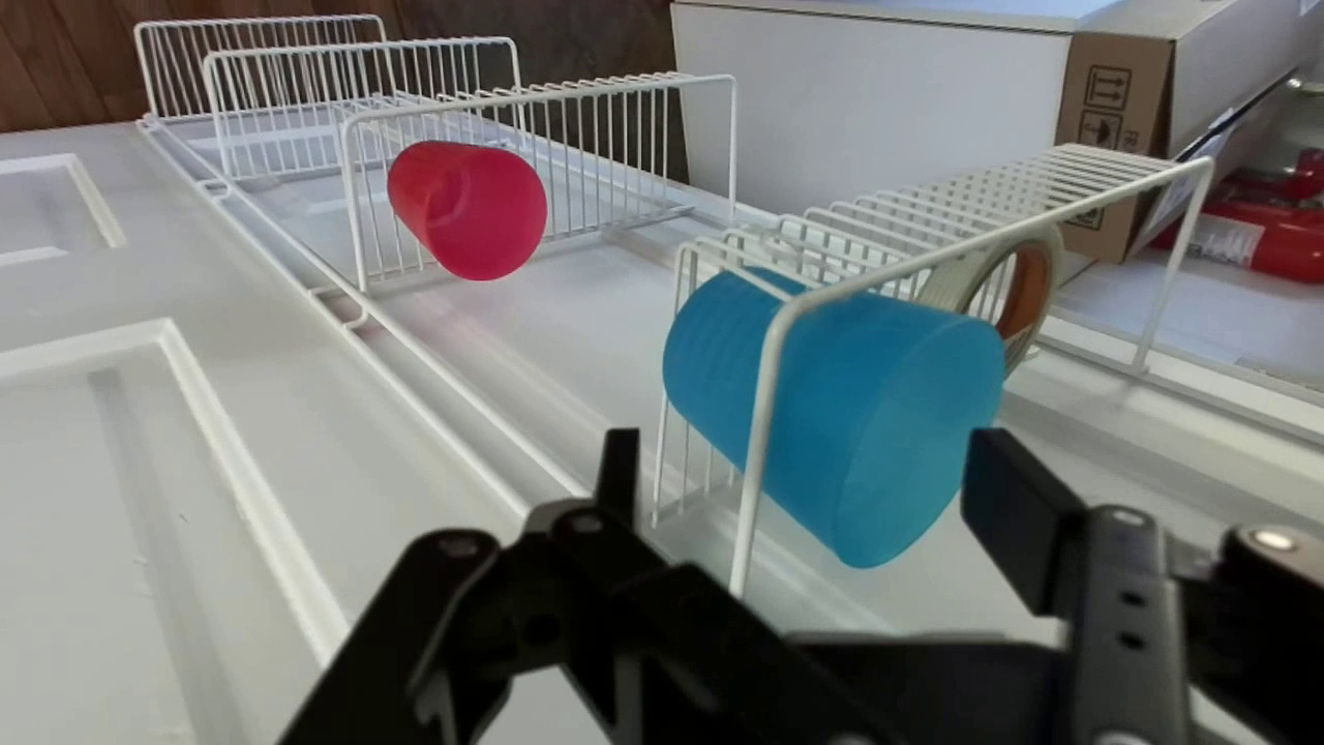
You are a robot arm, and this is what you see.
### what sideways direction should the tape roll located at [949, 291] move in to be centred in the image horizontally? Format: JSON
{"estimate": "left"}

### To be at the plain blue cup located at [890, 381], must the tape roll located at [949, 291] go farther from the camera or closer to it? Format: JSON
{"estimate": "closer"}

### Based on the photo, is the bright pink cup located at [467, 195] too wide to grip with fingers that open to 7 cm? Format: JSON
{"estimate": true}

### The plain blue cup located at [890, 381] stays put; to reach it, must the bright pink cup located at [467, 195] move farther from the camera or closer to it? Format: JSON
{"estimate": "closer"}

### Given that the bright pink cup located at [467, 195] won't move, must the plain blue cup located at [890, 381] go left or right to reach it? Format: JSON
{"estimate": "left"}

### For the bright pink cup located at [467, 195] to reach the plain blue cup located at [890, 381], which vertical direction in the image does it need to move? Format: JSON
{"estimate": "down"}

